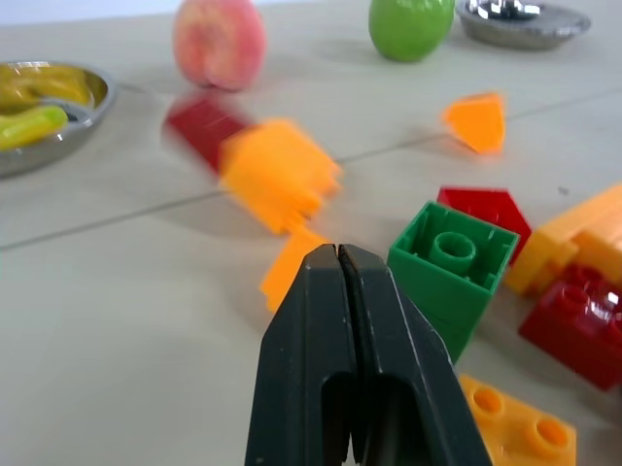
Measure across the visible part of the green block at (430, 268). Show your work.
Real size ≈ 3.6 cm
Edge pixels: (391, 247), (489, 299)
Size in pixels = √((489 - 391)² + (299 - 247)²) = 111 px
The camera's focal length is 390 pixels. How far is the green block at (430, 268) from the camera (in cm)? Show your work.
Distance = focal length × real size / size in pixels = 390 × 3.6 / 111 = 12.6 cm
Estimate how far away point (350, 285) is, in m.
0.073
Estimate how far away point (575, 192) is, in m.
0.215
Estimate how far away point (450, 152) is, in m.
0.244
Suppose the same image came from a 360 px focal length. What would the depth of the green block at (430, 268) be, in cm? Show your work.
Distance = focal length × real size / size in pixels = 360 × 3.6 / 111 = 11.7 cm
